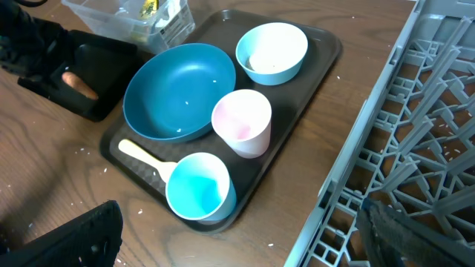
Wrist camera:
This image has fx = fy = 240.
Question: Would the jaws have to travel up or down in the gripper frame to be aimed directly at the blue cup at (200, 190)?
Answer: Move down.

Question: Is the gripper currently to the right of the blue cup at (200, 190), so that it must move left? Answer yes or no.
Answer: yes

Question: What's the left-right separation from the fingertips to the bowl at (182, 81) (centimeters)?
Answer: Close to 10.5 cm left.

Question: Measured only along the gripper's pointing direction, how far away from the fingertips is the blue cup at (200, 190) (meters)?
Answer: The blue cup at (200, 190): 0.198 m.

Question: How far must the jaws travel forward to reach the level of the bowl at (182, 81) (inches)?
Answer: About 15.4 in along the axis.

